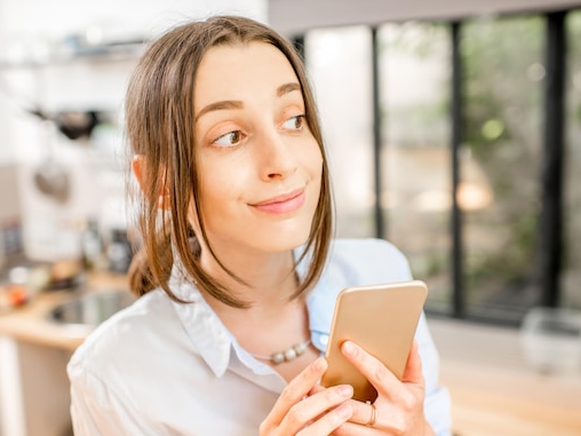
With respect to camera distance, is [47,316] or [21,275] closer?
[47,316]

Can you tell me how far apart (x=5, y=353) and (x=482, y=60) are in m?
2.10

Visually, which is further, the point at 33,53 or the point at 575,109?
the point at 33,53

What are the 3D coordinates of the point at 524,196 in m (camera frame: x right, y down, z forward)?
(0.85, -0.08, 2.36)

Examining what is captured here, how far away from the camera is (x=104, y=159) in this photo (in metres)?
3.03

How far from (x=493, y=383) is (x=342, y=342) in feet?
4.80

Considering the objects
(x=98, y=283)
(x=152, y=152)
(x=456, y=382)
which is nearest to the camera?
(x=152, y=152)

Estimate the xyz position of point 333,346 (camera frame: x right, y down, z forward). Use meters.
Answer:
(0.05, 0.15, 0.75)

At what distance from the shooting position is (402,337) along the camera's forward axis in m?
0.78

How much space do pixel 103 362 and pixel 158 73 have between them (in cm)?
38

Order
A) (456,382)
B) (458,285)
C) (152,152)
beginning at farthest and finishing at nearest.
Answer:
(458,285)
(456,382)
(152,152)

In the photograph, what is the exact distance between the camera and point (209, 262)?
0.92 metres

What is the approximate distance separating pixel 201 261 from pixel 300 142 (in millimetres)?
245

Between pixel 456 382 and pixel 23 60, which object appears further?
pixel 23 60

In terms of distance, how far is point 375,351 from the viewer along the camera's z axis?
775 millimetres

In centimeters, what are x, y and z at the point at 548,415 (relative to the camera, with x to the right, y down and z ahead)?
(74, 57, 186)

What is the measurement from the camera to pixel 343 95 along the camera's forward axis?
2.54 metres

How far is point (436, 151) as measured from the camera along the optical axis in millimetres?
2475

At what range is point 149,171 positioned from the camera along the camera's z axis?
82 centimetres

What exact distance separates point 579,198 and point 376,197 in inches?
28.0

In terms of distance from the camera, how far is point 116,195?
307cm

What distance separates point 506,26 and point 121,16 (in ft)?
5.32

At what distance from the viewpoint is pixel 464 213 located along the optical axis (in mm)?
2420
